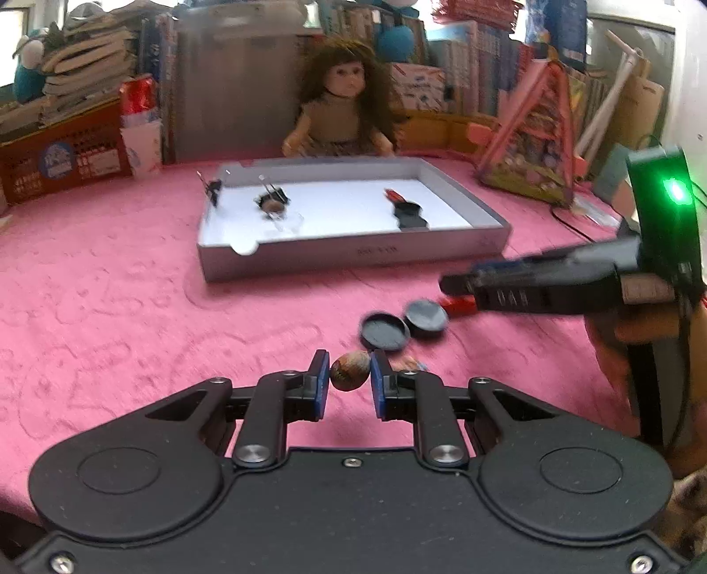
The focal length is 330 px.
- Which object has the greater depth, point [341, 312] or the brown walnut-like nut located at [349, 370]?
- Point [341, 312].
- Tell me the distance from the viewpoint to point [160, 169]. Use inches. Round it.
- Approximately 19 in.
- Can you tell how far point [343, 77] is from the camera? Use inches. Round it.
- Approximately 18 in.
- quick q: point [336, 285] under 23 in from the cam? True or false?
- True.
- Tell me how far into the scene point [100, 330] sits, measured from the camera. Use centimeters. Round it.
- Approximately 20 cm.
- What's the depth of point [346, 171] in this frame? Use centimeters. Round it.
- Approximately 46 cm.
